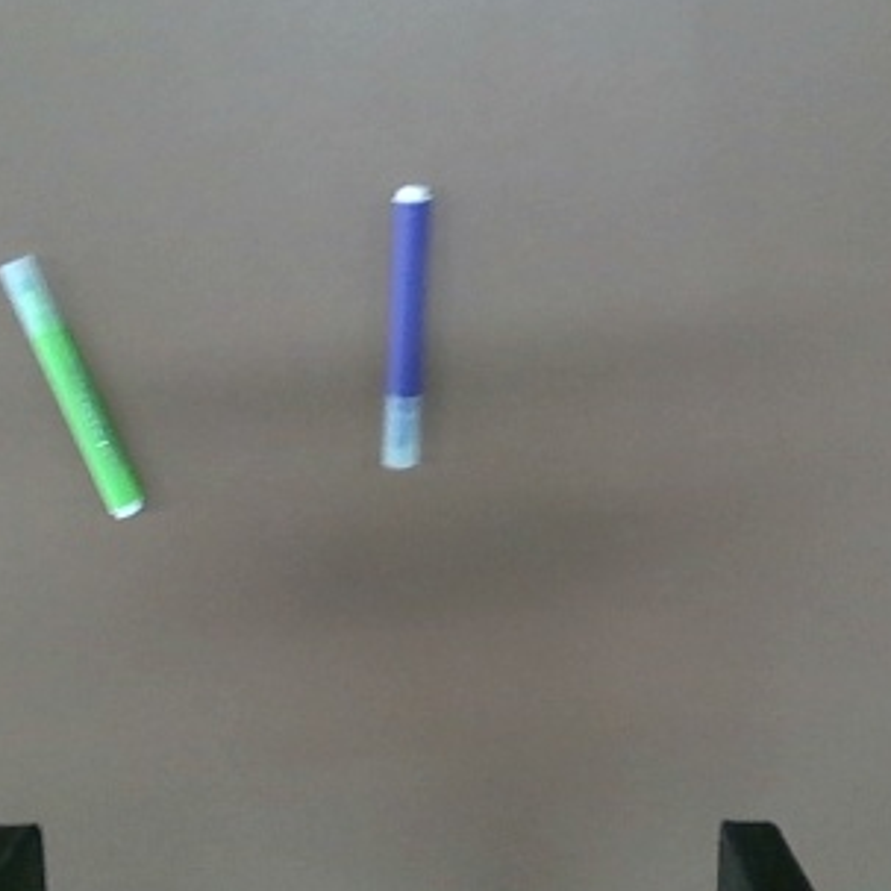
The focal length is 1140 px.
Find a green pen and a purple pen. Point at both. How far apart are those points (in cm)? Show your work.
Green pen: at (24, 286), depth ≈ 51.9 cm
Purple pen: at (410, 213), depth ≈ 51.4 cm
Difference across the image ≈ 17.9 cm
Depth difference = 51.9 − 51.4 = 0.5 cm
Distance = √(difference across the image² + depth difference²) = √(17.9² + 0.5²) = 17.9 cm
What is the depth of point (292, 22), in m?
0.492
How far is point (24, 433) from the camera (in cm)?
54.7
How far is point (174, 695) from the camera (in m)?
0.590
